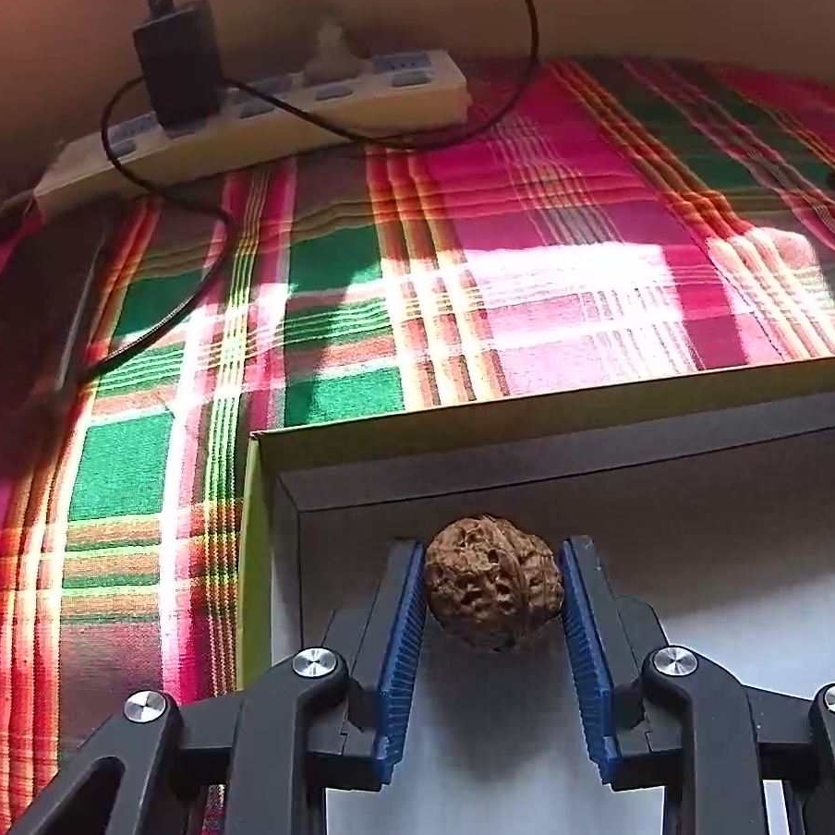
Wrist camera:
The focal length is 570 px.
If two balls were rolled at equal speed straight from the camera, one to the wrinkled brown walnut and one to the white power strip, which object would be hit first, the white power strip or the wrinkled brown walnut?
the wrinkled brown walnut

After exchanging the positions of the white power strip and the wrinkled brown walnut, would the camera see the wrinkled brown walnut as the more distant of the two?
yes

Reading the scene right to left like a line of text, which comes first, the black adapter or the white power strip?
the white power strip

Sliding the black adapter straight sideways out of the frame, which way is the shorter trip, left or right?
left

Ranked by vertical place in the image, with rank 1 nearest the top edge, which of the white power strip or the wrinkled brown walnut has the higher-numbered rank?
the wrinkled brown walnut

